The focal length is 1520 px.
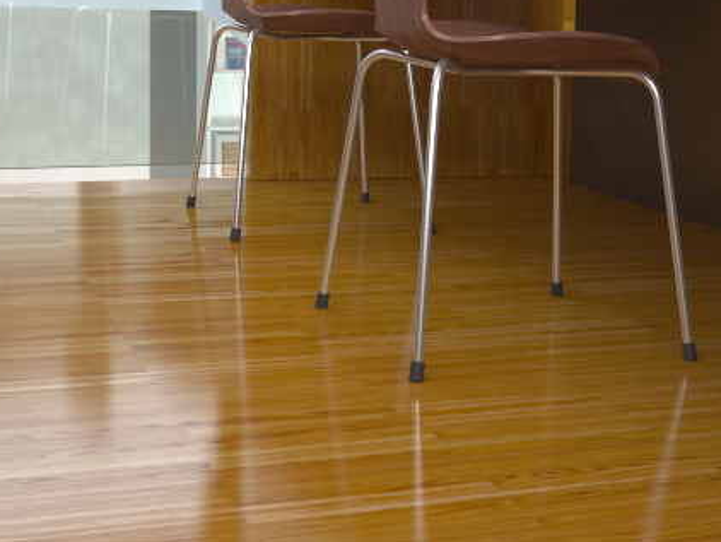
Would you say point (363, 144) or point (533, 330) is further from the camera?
point (363, 144)

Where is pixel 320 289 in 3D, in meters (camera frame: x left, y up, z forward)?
(0.05, -0.03, 2.14)

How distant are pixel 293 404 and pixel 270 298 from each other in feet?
1.82

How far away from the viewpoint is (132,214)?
116 inches

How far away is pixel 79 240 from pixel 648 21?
1.26 m

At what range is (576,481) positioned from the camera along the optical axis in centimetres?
141

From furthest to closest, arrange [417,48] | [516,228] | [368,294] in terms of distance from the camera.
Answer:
[516,228]
[368,294]
[417,48]

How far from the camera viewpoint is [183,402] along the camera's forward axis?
1.67 metres

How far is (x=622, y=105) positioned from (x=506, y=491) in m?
1.99

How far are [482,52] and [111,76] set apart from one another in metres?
1.74

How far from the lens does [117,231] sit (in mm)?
2749

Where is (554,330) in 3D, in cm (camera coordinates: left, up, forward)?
(-26, -8, 202)

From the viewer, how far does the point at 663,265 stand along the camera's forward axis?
250cm

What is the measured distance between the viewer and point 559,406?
1.66m

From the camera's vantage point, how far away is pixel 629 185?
3.23 metres

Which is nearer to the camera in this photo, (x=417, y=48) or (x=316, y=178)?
(x=417, y=48)

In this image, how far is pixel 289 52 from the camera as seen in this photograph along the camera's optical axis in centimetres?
342

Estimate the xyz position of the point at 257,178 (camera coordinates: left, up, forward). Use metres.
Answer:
(0.23, 0.21, 3.45)

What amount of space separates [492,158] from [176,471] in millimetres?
2274

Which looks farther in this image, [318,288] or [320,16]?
[320,16]

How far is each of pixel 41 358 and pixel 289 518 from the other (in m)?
0.63

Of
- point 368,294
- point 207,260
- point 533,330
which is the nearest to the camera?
point 533,330

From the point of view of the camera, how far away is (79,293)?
2.22 metres
